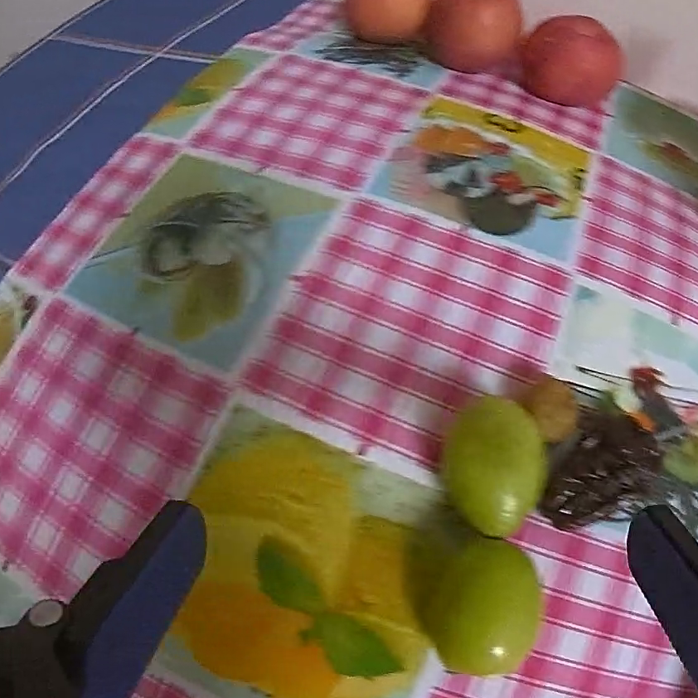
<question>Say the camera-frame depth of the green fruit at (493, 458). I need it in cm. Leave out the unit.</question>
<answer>16.7</answer>
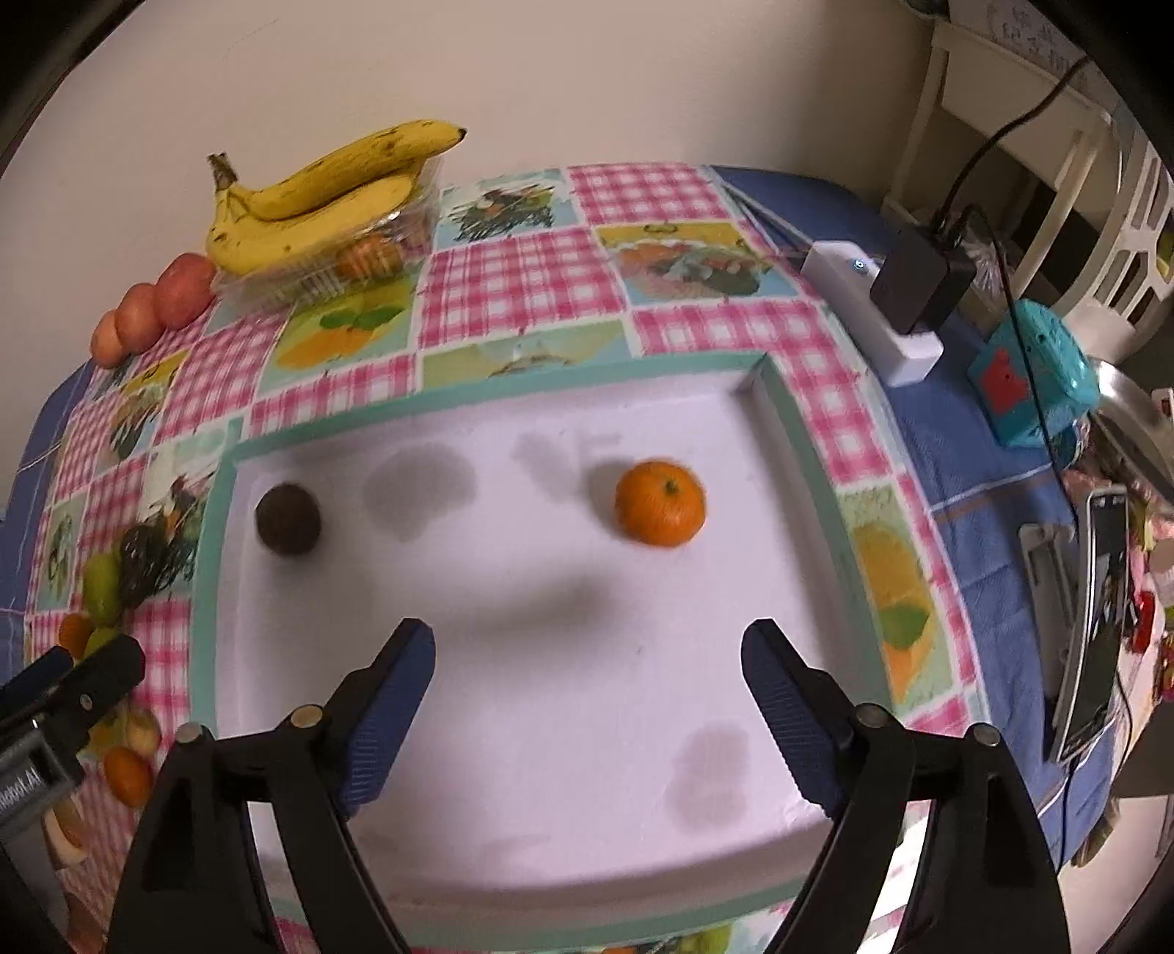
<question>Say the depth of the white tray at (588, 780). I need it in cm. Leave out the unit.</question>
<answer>14.3</answer>
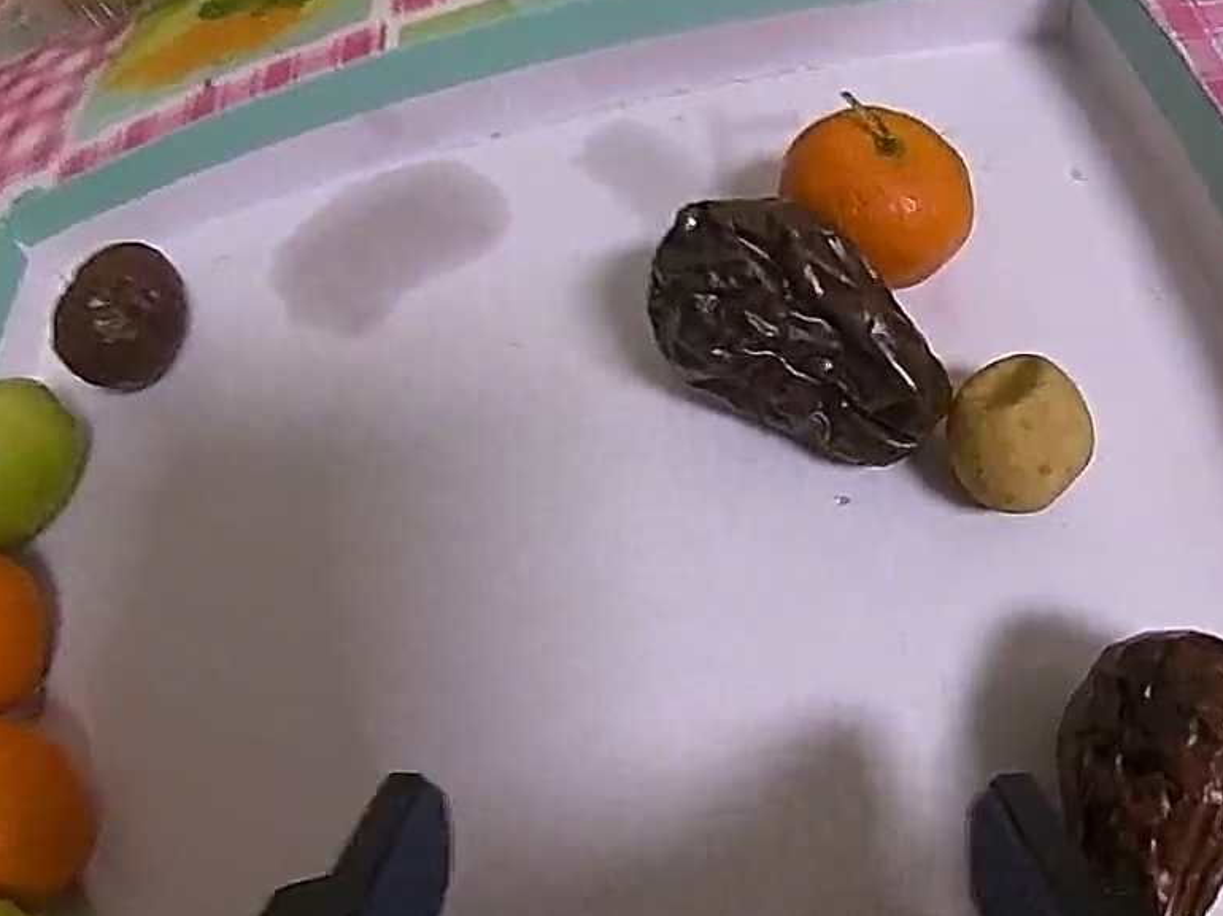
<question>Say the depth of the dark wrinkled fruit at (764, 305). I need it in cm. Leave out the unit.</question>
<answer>14.2</answer>
